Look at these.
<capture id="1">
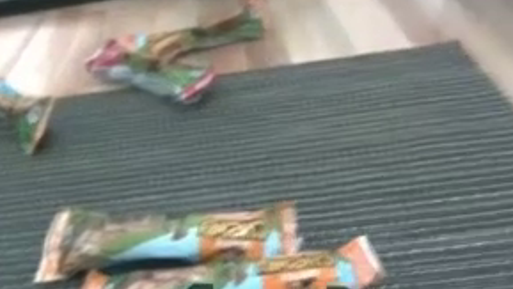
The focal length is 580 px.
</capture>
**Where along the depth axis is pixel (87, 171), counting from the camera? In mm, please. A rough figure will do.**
374 mm

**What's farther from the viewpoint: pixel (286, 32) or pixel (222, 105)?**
pixel (286, 32)

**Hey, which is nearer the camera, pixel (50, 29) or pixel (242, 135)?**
pixel (242, 135)

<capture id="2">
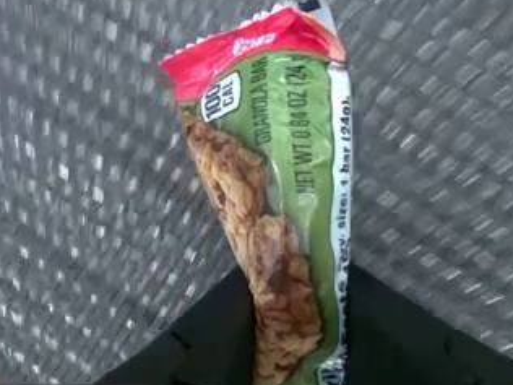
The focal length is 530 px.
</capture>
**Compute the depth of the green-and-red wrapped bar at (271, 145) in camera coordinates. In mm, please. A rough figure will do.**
87 mm

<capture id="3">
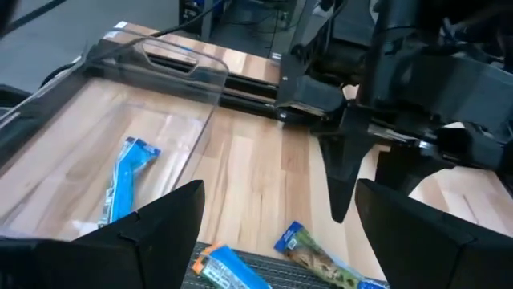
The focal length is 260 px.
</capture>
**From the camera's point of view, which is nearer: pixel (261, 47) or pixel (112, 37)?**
pixel (112, 37)

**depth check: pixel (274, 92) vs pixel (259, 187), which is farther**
pixel (274, 92)

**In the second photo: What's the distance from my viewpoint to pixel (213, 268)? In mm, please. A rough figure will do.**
132 mm

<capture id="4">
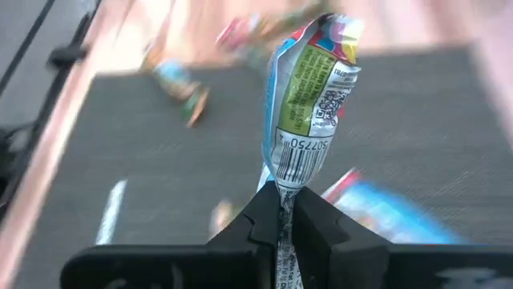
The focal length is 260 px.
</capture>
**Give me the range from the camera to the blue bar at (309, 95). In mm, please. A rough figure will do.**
84 mm

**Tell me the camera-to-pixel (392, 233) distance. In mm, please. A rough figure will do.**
206 mm

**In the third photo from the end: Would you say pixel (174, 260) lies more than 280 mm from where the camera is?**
no

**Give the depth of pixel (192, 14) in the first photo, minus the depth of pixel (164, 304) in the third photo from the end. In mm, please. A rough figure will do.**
487 mm

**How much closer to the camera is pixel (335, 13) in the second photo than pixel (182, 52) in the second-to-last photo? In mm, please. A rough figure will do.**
328 mm

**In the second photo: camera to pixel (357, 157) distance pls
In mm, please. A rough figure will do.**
134 mm

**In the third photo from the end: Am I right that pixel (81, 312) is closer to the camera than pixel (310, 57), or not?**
no

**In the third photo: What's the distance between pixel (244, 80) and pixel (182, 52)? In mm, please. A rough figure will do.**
130 mm

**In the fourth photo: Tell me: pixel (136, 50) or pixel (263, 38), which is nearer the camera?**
pixel (263, 38)

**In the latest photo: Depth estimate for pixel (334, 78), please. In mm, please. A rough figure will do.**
81 mm

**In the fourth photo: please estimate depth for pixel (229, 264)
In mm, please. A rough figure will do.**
36 mm

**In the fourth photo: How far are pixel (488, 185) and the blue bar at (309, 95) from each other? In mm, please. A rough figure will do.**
245 mm

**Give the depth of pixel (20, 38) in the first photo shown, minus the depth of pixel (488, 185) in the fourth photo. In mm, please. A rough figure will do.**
397 mm

